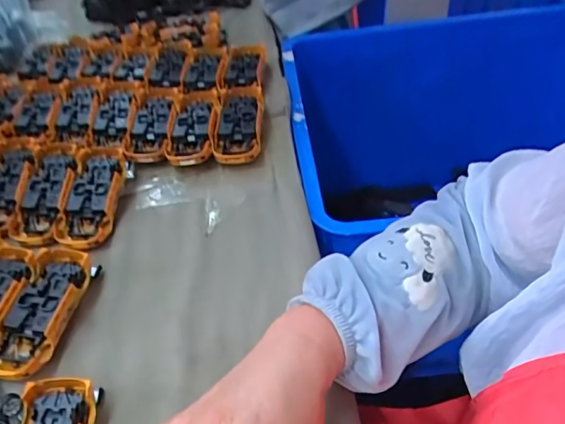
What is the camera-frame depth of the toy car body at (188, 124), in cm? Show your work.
Opposite edges: (196, 92), (186, 166)
Real size across the view: about 9.5 cm
Apparent size = sqrt((196 - 186)^2 + (166 - 92)^2) = 75 px
Focal length: about 480 px
Depth = focal length * real size / apparent size = 480 * 9.5 / 75 = 60.8 cm
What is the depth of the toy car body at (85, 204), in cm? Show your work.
Opposite edges: (103, 148), (79, 249)
Real size across the view: about 11.6 cm
Apparent size = sqrt((103 - 79)^2 + (249 - 148)^2) = 104 px
Depth = focal length * real size / apparent size = 480 * 11.6 / 104 = 53.5 cm
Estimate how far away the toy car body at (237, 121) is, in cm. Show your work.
Opposite edges: (239, 88), (236, 165)
Real size across the view: about 9.8 cm
Apparent size = sqrt((239 - 236)^2 + (165 - 88)^2) = 77 px
Depth = focal length * real size / apparent size = 480 * 9.8 / 77 = 61.1 cm
